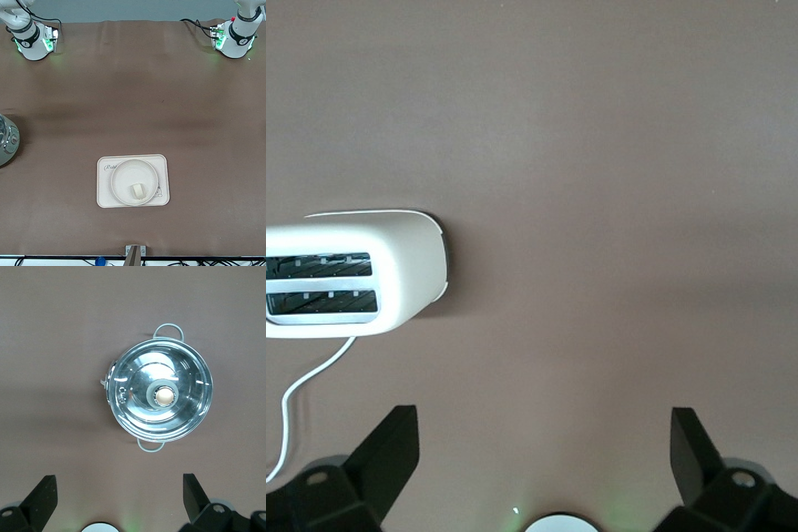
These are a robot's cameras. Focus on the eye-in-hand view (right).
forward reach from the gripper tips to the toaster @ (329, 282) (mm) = 322
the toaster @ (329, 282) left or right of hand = left
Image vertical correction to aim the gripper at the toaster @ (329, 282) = up
